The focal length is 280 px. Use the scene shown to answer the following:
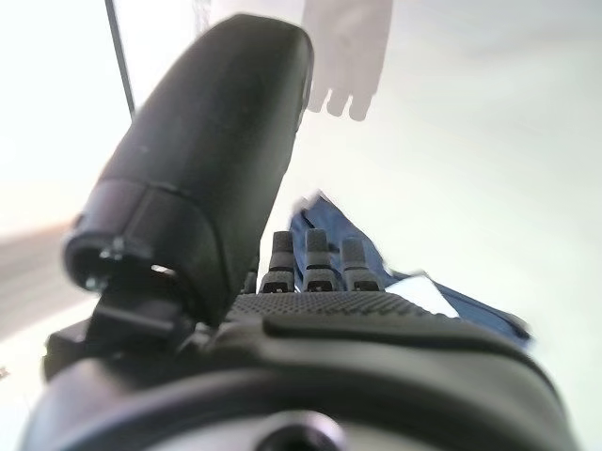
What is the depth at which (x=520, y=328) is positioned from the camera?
315mm

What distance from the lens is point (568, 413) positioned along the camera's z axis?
0.29 meters

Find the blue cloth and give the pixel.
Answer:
(329, 225)

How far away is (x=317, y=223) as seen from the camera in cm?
48.6

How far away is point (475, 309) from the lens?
1.119 feet
